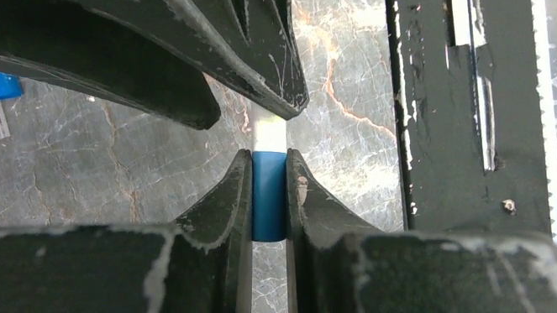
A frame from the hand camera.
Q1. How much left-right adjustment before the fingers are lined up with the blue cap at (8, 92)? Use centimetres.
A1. 16.2 cm to the left.

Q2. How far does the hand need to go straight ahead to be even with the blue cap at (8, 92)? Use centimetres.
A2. 7.1 cm.

